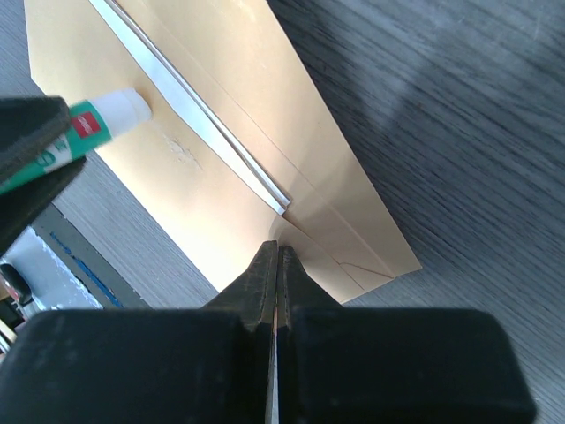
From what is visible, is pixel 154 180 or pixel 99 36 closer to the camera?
pixel 99 36

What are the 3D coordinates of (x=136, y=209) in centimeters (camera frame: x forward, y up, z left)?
(22.4, 0.1, 9.6)

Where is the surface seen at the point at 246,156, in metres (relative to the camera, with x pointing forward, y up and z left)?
(0.137, 0.022, 0.015)

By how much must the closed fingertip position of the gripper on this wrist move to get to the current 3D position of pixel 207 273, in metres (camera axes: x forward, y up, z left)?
(0.054, -0.018, 0.042)

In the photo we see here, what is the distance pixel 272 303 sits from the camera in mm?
85

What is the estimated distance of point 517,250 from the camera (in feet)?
0.30

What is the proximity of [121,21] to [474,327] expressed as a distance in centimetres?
16.6

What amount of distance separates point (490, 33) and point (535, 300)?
0.07 meters

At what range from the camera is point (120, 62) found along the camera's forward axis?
0.16m

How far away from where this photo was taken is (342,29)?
0.305 feet

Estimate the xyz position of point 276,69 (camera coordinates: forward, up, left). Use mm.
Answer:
(110, 45, 2)

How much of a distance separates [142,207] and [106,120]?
0.265ft

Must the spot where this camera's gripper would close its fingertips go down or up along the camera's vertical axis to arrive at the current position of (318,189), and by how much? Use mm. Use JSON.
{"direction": "up", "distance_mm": 26}

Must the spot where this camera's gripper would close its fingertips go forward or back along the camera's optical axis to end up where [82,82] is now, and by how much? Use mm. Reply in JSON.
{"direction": "forward", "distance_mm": 36}

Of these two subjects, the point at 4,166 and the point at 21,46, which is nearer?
the point at 4,166

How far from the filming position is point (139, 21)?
136 mm

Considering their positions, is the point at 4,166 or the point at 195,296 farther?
the point at 195,296

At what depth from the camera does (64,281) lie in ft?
1.47

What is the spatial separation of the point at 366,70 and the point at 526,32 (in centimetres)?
3.6

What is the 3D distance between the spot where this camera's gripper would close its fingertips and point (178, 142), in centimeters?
6.8

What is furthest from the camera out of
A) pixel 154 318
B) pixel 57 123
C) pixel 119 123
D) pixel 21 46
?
pixel 21 46

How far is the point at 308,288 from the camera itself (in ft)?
0.31

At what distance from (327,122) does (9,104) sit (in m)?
0.12

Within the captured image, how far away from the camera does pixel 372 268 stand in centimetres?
12.5

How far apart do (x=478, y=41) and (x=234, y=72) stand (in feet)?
0.25

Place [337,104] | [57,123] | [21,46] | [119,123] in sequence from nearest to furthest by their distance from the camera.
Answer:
[337,104] → [57,123] → [119,123] → [21,46]

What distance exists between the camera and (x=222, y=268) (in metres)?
0.19
